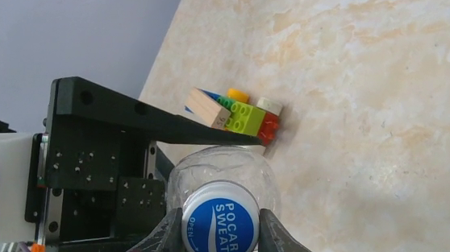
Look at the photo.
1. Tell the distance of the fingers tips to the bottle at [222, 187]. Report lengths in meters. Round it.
0.02 meters.
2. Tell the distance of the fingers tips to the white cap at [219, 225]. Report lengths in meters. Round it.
0.02 meters.
